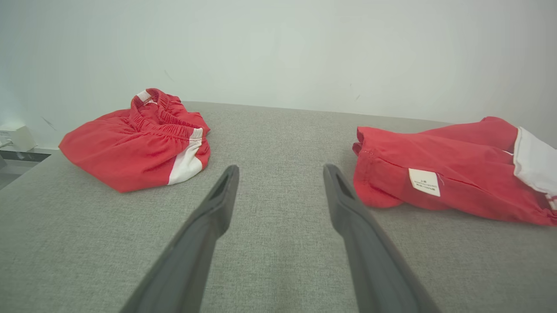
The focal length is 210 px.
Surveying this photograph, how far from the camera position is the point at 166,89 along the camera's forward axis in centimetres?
62.6

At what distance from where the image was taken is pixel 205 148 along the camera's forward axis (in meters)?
0.28

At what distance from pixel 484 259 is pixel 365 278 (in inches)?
9.08

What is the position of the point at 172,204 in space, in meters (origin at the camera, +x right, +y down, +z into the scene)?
(-0.113, 0.041, 0.220)

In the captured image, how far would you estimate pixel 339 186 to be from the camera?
0.302 feet

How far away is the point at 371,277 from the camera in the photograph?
62mm

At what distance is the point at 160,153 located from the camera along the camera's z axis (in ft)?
0.77

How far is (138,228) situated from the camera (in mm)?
197

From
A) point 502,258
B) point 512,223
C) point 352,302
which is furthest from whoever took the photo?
point 512,223

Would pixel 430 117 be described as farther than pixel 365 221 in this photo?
Yes

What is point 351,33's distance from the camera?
21.70 inches

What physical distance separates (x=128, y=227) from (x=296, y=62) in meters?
0.56

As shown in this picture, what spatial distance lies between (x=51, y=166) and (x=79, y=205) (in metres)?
0.12

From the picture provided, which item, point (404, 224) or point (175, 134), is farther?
point (175, 134)

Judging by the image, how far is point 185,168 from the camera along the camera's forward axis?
0.24 metres

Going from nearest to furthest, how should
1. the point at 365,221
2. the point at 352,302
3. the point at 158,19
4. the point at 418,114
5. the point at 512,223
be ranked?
the point at 365,221
the point at 352,302
the point at 512,223
the point at 158,19
the point at 418,114

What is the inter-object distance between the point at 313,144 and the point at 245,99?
0.40 meters

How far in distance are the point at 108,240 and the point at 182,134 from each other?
0.13 m

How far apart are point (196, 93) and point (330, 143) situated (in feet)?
1.61

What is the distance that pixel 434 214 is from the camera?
233mm

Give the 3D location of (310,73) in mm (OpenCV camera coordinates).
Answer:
(88, -269, 605)

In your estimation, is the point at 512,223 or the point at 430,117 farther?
the point at 430,117

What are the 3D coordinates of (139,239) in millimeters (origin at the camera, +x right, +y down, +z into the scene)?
(-131, 68, 190)
